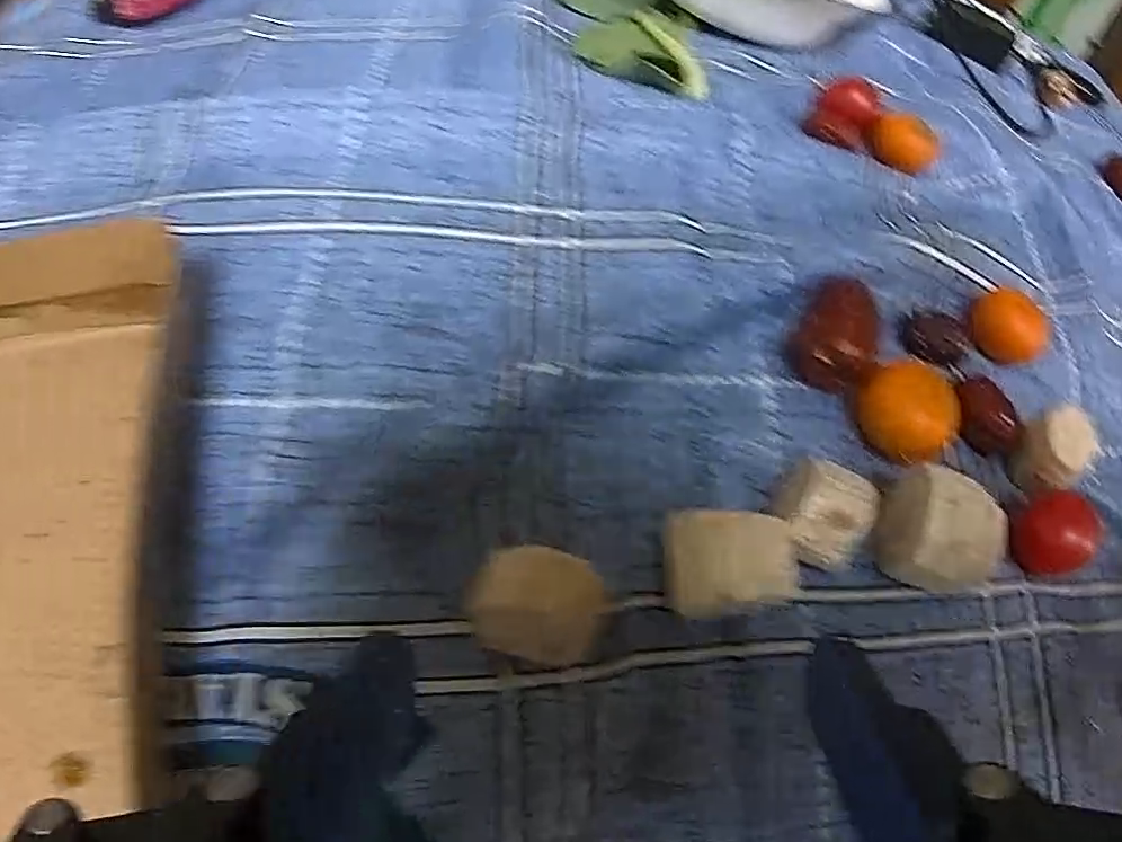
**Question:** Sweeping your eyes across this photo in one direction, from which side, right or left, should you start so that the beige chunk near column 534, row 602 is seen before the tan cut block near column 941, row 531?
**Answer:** left

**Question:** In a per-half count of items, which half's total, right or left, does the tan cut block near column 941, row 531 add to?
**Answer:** right

